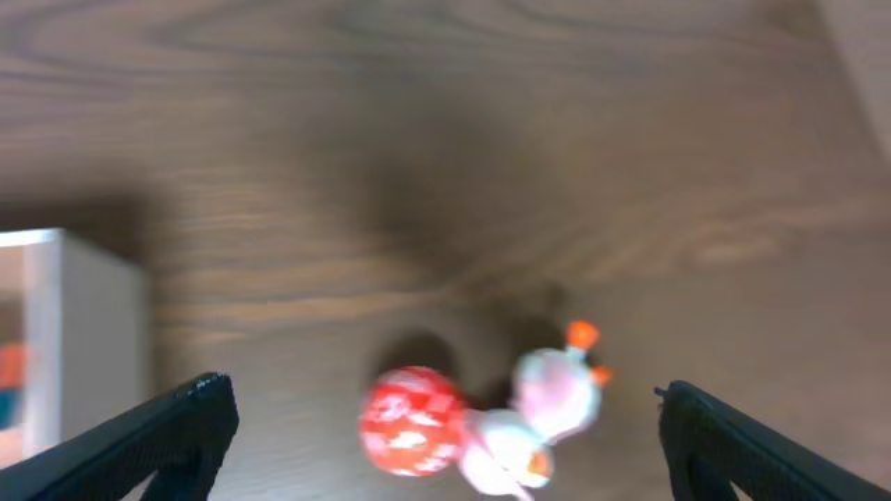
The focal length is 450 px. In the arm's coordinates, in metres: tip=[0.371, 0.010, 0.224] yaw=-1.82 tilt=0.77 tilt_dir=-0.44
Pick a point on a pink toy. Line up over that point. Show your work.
Pink toy: pixel (536, 416)
Spot straight below the gripper: (386, 403)
Offset right in the picture ≈ 0.097 m
Offset up in the picture ≈ -0.007 m
Picture right, in the arm's axes = (cos(yaw), sin(yaw)) = (cos(-1.82), sin(-1.82)) = (-0.247, -0.969)
Picture up, in the arm's axes = (-sin(yaw), cos(yaw)) = (0.969, -0.247)
Move = offset right × picture right + offset up × picture up = 0.097 × (-0.247, -0.969) + (-0.007) × (0.969, -0.247) = (-0.031, -0.092) m
Target = tip + move = (0.371, 0.010) + (-0.031, -0.092) = (0.340, -0.082) m
Distance to move = √((-0.031)² + (-0.092)²) = 0.097 m
Lined up before the move (within 0.02 m)? 0.097 ≥ 0.02, so no
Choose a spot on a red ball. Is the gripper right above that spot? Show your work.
Red ball: pixel (412, 420)
Spot straight below the gripper: (386, 403)
Offset right in the picture ≈ 0.015 m
Offset up in the picture ≈ -0.009 m
Picture right, in the arm's axes = (cos(yaw), sin(yaw)) = (cos(-1.82), sin(-1.82)) = (-0.247, -0.969)
Picture up, in the arm's axes = (-sin(yaw), cos(yaw)) = (0.969, -0.247)
Move = offset right × picture right + offset up × picture up = 0.015 × (-0.247, -0.969) + (-0.009) × (0.969, -0.247) = (-0.012, -0.012) m
Target = tip + move = (0.371, 0.010) + (-0.012, -0.012) = (0.359, -0.002) m
Distance to move = √((-0.012)² + (-0.012)²) = 0.017 m
Lined up (within 0.02 m)? 0.017 < 0.02, so yes
